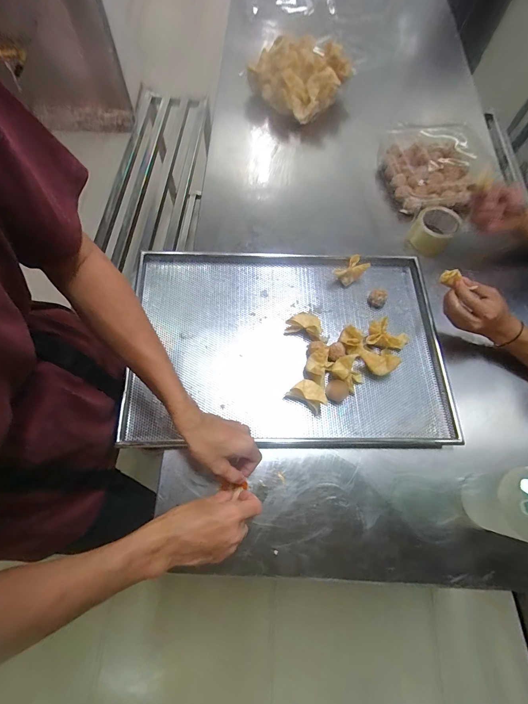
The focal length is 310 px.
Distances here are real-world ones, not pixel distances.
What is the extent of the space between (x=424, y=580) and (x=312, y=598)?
6.016ft

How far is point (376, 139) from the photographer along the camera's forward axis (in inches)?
34.30

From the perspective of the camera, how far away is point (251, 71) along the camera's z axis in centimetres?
97.0

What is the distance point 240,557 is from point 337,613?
1888mm

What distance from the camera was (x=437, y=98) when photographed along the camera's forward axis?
1247mm

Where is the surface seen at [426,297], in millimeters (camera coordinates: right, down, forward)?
(357, -117, 712)

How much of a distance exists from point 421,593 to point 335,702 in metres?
0.699

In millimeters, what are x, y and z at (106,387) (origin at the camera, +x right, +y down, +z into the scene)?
(-260, 59, 505)

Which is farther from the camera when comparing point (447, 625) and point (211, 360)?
point (447, 625)

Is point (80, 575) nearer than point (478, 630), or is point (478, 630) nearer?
point (80, 575)

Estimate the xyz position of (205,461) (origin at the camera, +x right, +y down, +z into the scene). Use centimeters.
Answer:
(-8.5, 15.7, 44.2)

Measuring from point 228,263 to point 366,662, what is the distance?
2.159 meters

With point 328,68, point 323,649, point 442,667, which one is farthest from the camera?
point 323,649

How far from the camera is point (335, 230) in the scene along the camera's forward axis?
33.47 inches

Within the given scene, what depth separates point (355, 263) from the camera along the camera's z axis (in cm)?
69.6

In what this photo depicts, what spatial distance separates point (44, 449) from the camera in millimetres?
380

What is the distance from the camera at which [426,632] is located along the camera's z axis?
1639 mm

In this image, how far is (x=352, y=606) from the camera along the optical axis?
184.2 centimetres

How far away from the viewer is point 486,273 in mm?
850

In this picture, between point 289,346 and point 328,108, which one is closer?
point 289,346

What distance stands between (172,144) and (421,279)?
153.1 cm

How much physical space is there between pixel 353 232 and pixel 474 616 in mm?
1993

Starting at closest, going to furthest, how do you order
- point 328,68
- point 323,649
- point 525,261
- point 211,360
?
1. point 211,360
2. point 525,261
3. point 328,68
4. point 323,649
